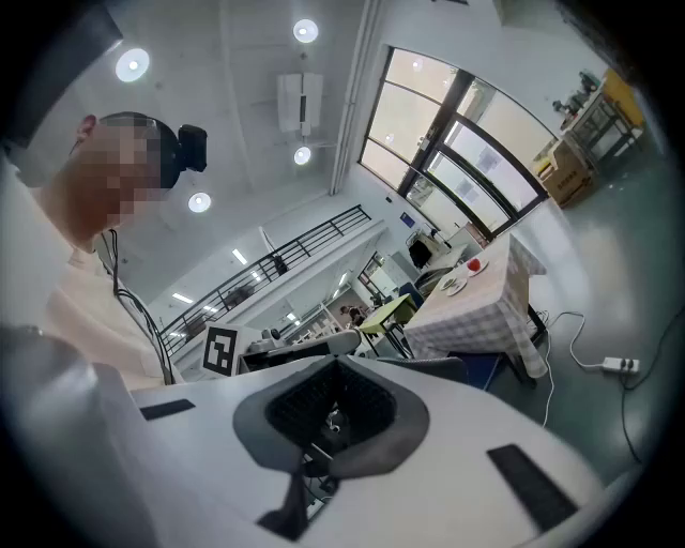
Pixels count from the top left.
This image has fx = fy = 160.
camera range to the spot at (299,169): 4.58 m
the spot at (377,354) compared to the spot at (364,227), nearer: The spot at (377,354)
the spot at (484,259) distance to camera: 0.81 m
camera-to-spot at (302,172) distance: 4.78 m
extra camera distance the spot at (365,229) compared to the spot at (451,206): 1.41 m
